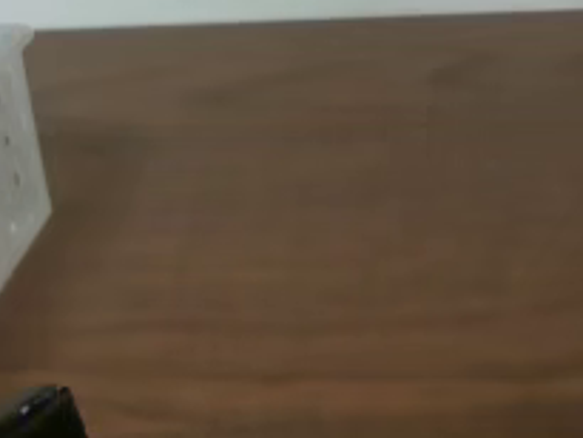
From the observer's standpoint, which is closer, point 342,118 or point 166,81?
point 342,118

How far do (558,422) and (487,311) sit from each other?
0.206 feet

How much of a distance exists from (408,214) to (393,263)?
34 millimetres

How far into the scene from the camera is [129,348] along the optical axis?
0.381m

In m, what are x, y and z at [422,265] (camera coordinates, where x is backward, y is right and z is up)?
(-0.396, 0.056, -0.020)

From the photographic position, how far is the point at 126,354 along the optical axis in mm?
380

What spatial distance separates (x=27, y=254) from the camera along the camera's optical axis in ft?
1.452

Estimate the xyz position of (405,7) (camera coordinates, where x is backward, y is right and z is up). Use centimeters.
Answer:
(-60.3, 7.4, 14.0)

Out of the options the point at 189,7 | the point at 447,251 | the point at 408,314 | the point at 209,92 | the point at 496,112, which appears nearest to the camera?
the point at 408,314

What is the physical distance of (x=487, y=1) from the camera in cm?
59.2

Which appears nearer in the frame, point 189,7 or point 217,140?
point 217,140

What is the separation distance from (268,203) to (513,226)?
4.60 inches

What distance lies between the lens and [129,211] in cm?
46.0

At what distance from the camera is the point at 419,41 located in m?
0.579

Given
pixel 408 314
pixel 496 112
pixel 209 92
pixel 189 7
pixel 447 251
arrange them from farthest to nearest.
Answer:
pixel 189 7, pixel 209 92, pixel 496 112, pixel 447 251, pixel 408 314

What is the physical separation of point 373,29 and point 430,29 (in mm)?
37

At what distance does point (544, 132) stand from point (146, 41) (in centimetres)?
27.9

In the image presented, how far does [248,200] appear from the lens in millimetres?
453

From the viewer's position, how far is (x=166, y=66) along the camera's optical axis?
23.09 inches

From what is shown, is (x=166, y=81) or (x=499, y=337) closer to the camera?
(x=499, y=337)

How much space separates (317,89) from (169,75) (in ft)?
0.307

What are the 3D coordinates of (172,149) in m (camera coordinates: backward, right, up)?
(-0.504, -0.059, 0.037)

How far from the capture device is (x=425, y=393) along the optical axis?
1.104 ft
